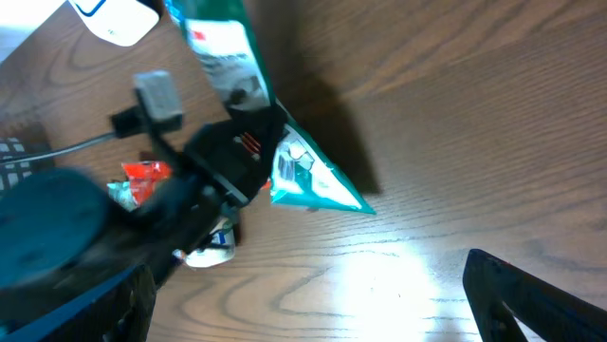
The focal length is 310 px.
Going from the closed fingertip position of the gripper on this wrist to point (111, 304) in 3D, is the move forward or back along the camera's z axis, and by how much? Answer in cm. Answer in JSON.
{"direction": "back", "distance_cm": 2.0}

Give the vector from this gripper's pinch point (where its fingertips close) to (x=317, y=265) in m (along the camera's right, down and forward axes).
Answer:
(0.021, 0.085, 0.291)

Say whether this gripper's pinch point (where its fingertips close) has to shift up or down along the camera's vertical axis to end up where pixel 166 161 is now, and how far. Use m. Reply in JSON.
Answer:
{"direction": "up", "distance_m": 0.042}

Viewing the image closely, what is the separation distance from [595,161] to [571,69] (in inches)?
3.19

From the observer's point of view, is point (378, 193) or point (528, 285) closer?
point (528, 285)

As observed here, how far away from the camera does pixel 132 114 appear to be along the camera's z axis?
244 mm

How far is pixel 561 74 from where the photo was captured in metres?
0.263

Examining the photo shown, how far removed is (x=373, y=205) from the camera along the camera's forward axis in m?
0.347

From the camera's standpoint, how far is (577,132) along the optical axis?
26.3 cm

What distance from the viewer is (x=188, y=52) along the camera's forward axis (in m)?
0.433

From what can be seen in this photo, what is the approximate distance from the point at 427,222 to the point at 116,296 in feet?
1.008

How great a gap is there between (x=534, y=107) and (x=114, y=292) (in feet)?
1.098

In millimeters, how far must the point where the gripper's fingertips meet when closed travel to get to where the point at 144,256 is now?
145

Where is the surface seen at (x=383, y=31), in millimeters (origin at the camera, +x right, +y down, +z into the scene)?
(87, -144, 320)

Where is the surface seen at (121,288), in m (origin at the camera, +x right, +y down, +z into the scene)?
(-0.046, 0.031, 0.079)

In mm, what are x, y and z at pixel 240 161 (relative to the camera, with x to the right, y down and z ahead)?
(-46, -6, 236)

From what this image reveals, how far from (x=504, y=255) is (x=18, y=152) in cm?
76.7

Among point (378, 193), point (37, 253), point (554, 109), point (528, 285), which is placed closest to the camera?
point (528, 285)

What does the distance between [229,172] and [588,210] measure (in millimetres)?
307

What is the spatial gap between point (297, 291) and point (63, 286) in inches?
11.47

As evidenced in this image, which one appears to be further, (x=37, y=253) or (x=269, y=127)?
(x=269, y=127)

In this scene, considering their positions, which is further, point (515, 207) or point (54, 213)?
point (515, 207)

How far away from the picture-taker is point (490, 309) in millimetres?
82

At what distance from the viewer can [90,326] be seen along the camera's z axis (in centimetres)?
6.8

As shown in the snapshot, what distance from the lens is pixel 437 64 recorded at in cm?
30.2

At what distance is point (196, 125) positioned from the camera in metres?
0.442

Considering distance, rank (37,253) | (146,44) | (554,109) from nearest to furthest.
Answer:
(37,253)
(554,109)
(146,44)
